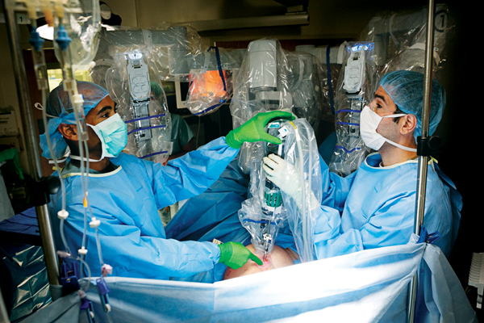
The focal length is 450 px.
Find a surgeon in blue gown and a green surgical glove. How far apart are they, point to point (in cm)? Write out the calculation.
Surgeon in blue gown: at (137, 190), depth ≈ 136.1 cm
Green surgical glove: at (256, 129), depth ≈ 134.3 cm
Offset in the image plane ≈ 40.6 cm
Depth offset = 136.1 − 134.3 = 1.8 cm
Straight-line distance = √(offset in the image plane² + depth offset²) = √(40.6² + 1.8²) = 40.6 cm
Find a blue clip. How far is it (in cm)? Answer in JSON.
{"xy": [103, 293], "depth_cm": 97.6}
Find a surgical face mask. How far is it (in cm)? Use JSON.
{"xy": [110, 136], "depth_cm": 128.3}
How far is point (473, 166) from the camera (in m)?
1.84
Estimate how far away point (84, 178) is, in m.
1.21
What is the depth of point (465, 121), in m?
1.84
